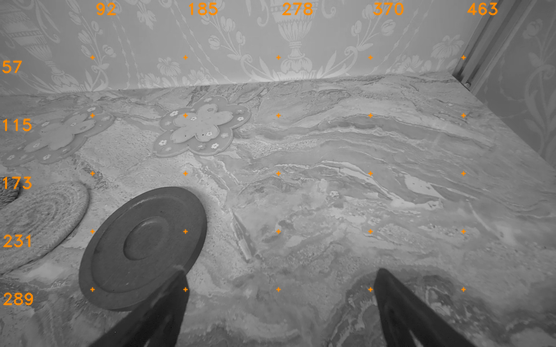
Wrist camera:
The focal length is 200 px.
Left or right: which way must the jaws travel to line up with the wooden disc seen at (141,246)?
Left
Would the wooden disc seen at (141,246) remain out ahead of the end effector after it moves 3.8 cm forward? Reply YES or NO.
YES
